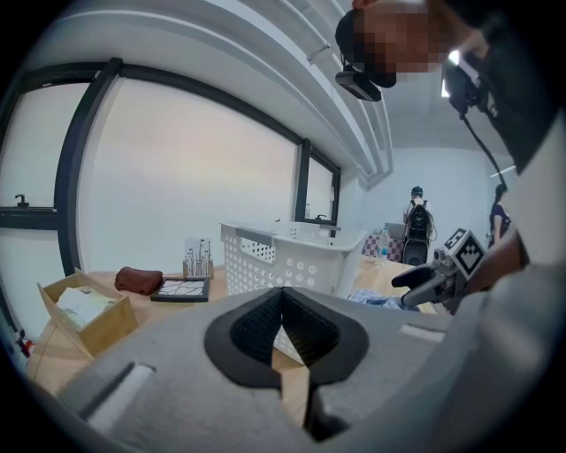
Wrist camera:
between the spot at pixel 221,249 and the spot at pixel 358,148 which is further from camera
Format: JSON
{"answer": "spot at pixel 358,148"}
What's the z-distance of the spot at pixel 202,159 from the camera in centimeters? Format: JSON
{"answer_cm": 70.1}
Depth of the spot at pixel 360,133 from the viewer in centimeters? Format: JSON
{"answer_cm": 132.6}
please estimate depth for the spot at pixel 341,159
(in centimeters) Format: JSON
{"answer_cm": 161.8}
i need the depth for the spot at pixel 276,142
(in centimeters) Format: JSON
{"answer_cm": 110.1}
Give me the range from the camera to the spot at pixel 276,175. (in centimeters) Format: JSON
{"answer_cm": 114.8}
